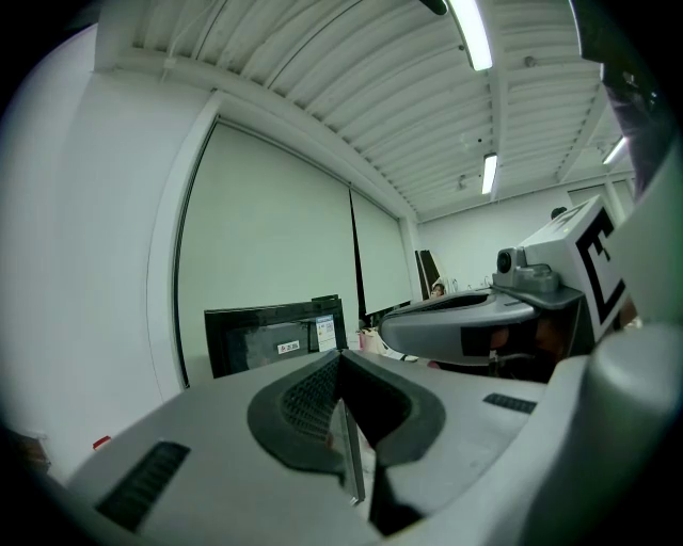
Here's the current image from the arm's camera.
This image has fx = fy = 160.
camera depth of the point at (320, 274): 1.526 m
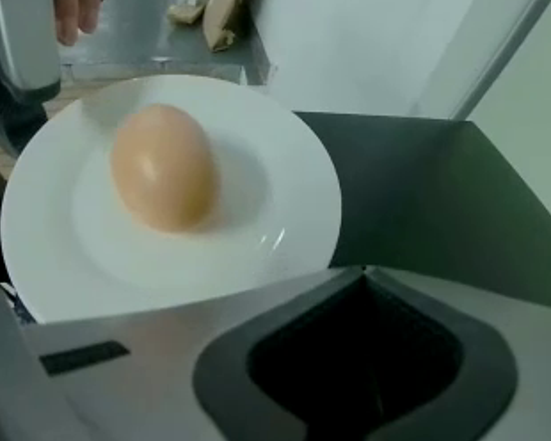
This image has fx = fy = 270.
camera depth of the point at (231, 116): 0.165 m
